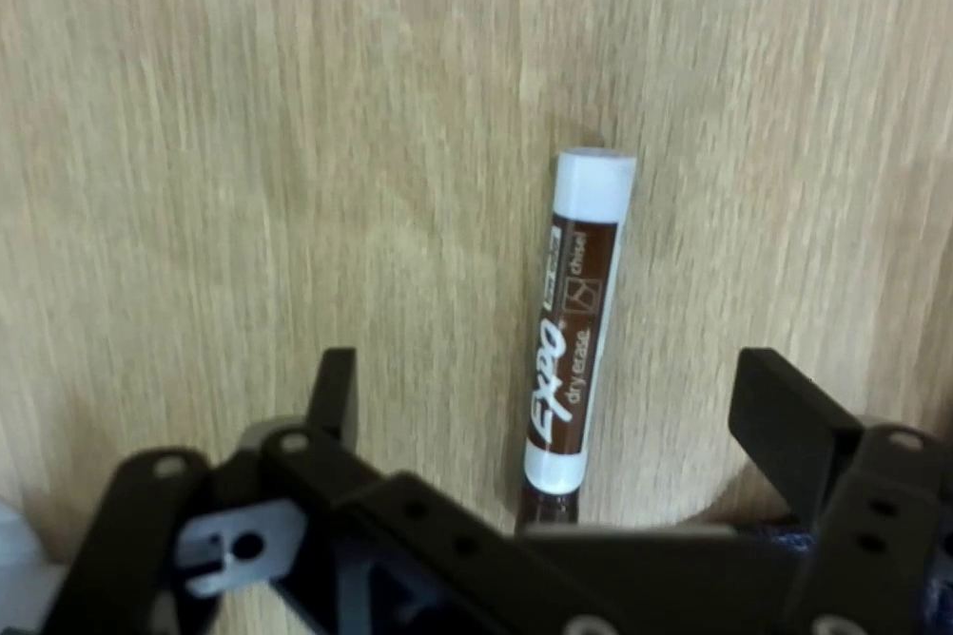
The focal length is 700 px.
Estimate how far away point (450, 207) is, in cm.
17.8
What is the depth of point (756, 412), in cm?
14.9
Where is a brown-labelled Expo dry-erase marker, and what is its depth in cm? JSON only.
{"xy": [580, 331], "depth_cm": 16.7}
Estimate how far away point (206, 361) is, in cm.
19.8
